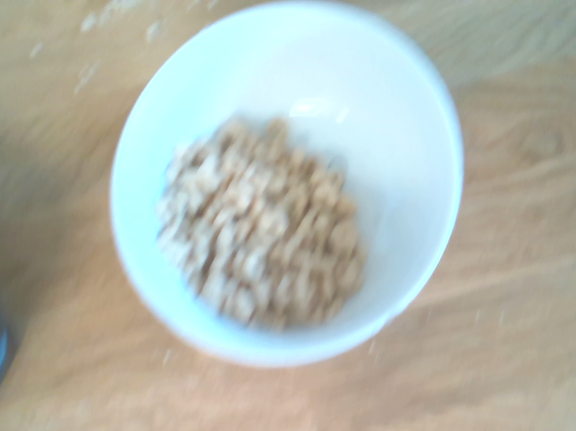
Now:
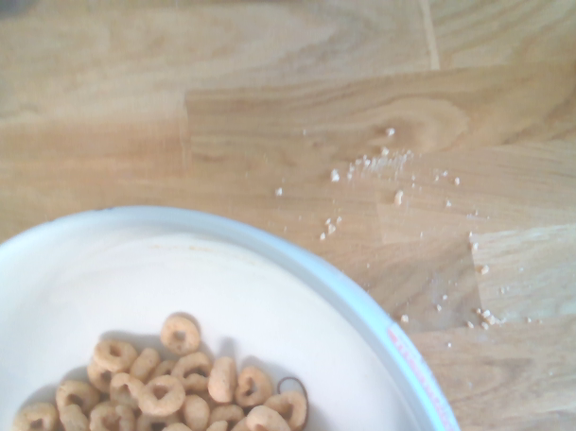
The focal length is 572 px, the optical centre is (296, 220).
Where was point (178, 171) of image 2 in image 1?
out of view
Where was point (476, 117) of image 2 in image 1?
out of view
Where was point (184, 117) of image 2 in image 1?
out of view
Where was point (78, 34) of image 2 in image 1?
out of view
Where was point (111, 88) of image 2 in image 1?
out of view
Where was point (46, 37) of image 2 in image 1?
out of view
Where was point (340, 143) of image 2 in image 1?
out of view
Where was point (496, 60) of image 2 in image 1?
out of view
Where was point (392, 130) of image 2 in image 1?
out of view
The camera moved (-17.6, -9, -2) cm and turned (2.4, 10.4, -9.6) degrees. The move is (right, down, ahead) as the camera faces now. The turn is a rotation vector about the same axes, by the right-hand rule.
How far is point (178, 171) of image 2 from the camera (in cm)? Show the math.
Match in image 1: out of view, so can't triangulate
Depth: about 31.0 cm
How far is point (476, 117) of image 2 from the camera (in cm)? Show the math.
Match in image 1: out of view, so can't triangulate
Depth: about 33.4 cm
